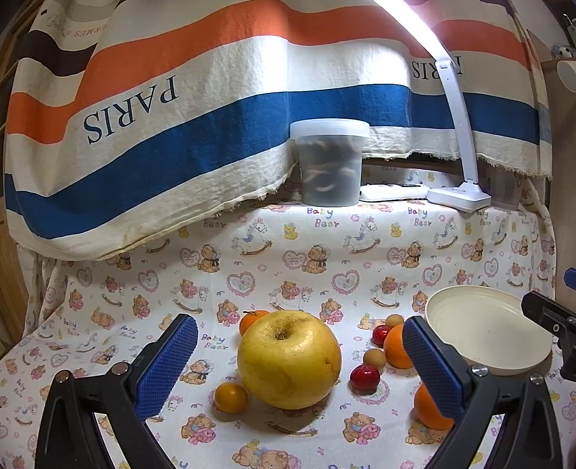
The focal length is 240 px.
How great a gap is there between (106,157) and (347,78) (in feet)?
1.10

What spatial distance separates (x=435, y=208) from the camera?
0.961ft

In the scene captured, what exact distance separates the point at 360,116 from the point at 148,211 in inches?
11.81

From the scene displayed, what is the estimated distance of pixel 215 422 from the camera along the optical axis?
15.2cm

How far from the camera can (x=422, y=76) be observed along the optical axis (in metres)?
0.32

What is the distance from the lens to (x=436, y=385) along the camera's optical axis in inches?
2.50

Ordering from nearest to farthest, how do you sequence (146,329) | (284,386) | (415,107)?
(284,386)
(146,329)
(415,107)

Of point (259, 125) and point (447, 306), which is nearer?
point (259, 125)

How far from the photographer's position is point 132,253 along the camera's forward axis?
0.28 m

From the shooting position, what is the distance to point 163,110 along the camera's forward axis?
21.7 centimetres

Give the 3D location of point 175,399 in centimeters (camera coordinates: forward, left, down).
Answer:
(17.0, 10.6, 15.1)

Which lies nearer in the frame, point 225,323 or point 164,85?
point 164,85

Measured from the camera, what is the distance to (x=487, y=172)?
1.082ft

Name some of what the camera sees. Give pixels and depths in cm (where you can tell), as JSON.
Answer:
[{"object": "small yellow fruit", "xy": [230, 397], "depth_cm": 15.8}, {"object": "white desk lamp", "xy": [467, 153], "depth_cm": 30.2}, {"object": "lidded plastic tub", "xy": [330, 161], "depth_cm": 27.8}, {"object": "large yellow apple", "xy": [289, 359], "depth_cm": 14.9}, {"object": "small orange", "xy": [253, 321]}, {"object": "striped cloth", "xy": [180, 139], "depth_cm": 22.7}]

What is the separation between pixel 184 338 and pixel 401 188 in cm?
34.3

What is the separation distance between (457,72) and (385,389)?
1.460 feet

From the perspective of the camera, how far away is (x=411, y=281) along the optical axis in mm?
299

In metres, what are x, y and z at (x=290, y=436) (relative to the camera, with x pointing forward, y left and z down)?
(0.141, 0.000, 0.155)
